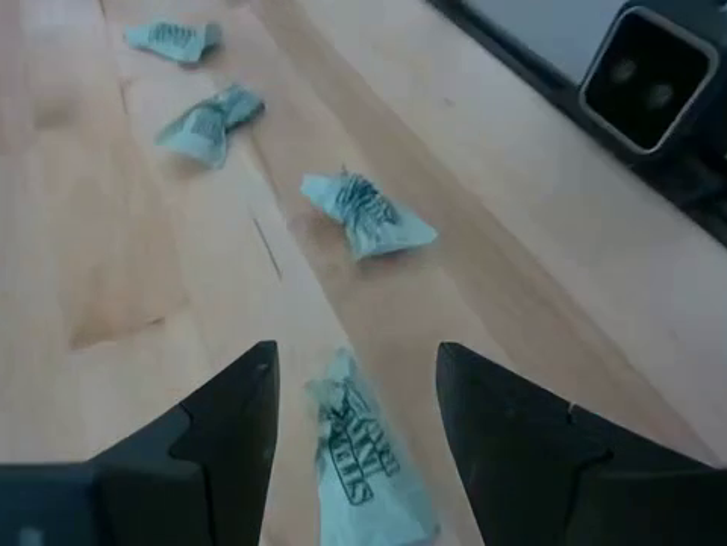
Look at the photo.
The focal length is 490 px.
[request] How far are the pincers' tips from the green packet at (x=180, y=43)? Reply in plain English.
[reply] Approximately 0.234 m.
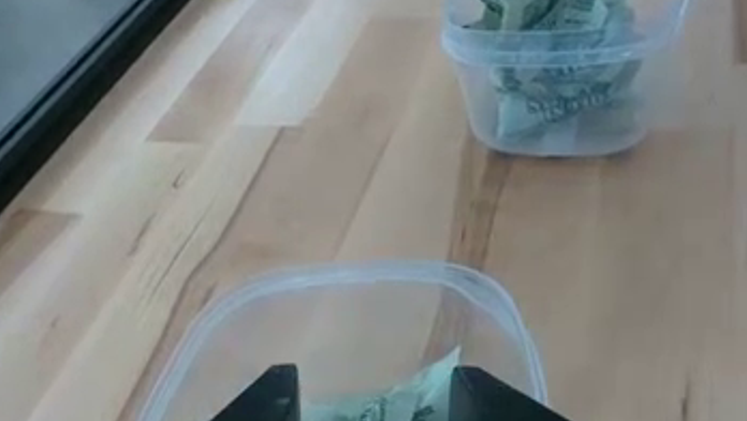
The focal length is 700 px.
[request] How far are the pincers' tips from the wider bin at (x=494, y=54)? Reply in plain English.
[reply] Approximately 0.168 m.
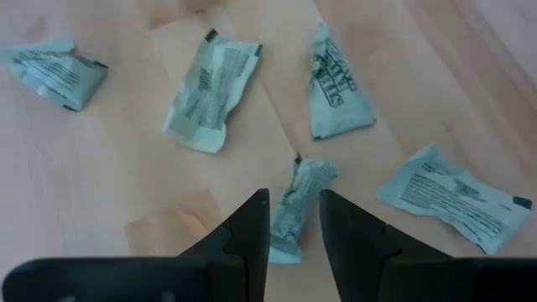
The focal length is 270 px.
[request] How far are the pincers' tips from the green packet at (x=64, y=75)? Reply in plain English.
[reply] Approximately 0.126 m.
